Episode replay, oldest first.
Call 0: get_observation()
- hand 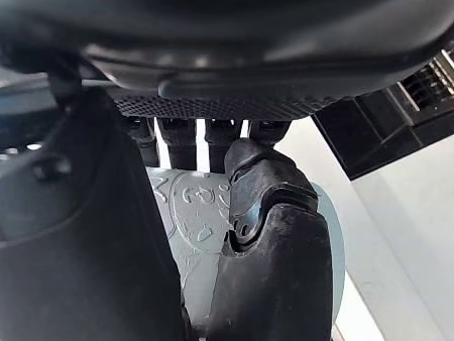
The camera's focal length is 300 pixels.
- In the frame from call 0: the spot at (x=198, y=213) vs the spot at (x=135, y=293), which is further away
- The spot at (x=198, y=213) is farther.
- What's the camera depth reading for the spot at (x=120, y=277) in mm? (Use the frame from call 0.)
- Around 60 millimeters.
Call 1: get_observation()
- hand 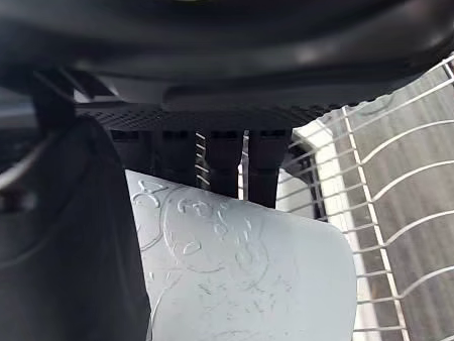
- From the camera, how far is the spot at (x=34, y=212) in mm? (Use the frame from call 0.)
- It's about 48 millimeters away.
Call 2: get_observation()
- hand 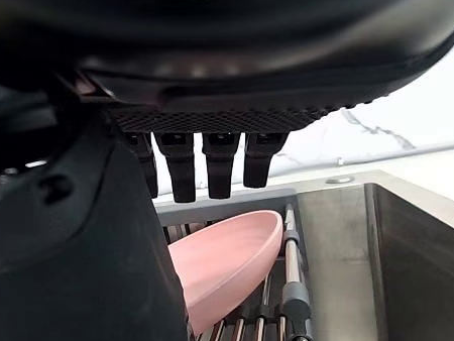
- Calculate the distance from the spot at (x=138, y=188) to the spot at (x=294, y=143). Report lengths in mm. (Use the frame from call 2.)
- roughly 438 millimeters
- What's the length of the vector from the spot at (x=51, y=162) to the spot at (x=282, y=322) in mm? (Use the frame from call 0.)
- Looks like 57 millimeters.
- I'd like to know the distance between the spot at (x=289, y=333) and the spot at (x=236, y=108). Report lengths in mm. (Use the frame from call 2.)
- Close to 105 millimeters.
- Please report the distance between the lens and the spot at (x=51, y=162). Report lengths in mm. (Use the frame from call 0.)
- Depth: 49 millimeters.
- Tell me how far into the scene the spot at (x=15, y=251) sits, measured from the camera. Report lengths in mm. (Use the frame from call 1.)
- 47 millimeters or so.
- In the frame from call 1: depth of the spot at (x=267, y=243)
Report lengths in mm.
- Roughly 113 millimeters.
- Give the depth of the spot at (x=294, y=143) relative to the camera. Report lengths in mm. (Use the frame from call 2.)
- That's 483 millimeters.
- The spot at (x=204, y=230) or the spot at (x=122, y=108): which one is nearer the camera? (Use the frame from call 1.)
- The spot at (x=122, y=108) is closest.
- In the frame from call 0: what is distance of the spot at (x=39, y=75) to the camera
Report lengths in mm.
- About 51 millimeters.
